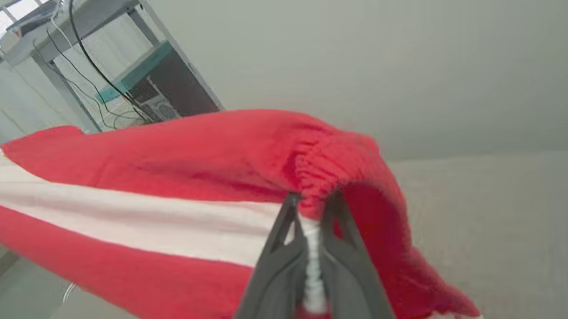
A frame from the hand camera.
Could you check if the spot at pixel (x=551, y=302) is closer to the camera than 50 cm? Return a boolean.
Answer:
true
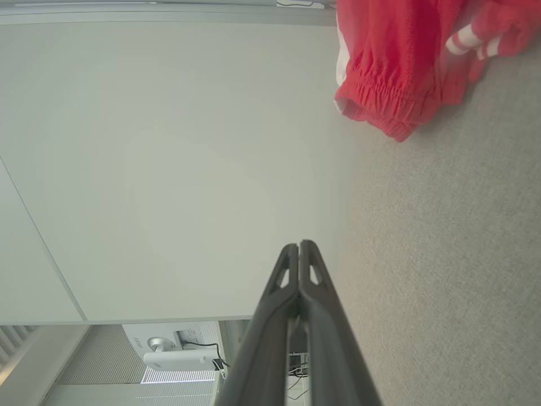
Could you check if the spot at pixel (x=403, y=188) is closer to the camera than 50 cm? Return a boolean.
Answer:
true
